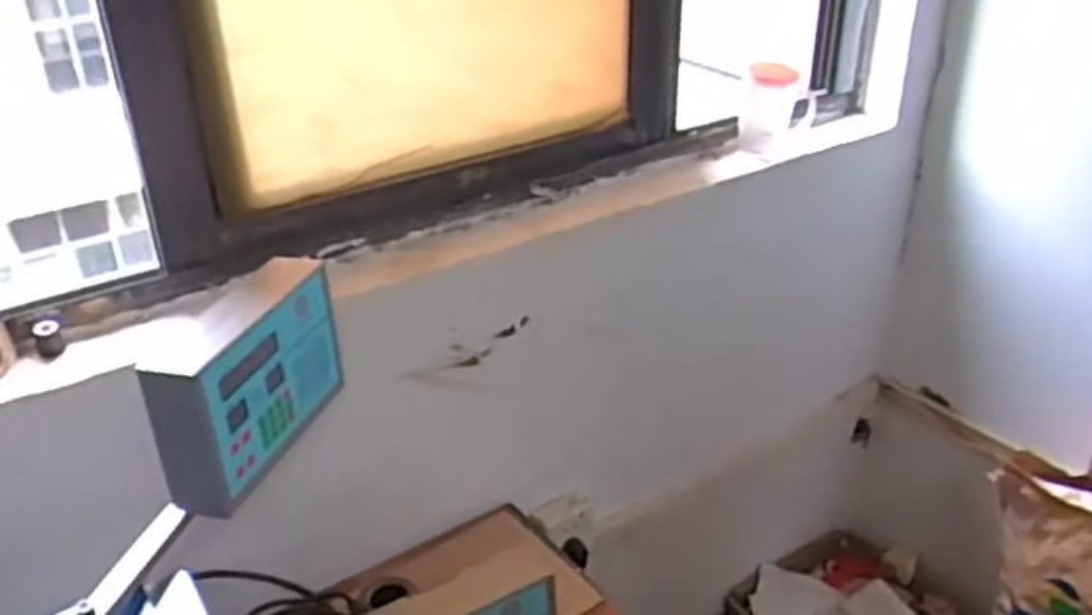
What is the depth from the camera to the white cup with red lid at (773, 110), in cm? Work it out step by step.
Opposite edges: (779, 62), (755, 155)
Physical span parallel to the image plane: about 13.8 cm
Span in pixels = sqrt((779 - 755)^2 + (155 - 62)^2) = 96 px
Focal length: about 970 px
Distance from the camera = focal length * physical span / span in pixels = 970 * 13.8 / 96 = 139.4 cm
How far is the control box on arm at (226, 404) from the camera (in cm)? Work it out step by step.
Opposite edges: (322, 264), (180, 507)
Physical span parallel to the image plane: about 26.7 cm
Span in pixels = sqrt((322 - 180)^2 + (507 - 264)^2) = 281 px
Distance from the camera = focal length * physical span / span in pixels = 970 * 26.7 / 281 = 92.2 cm
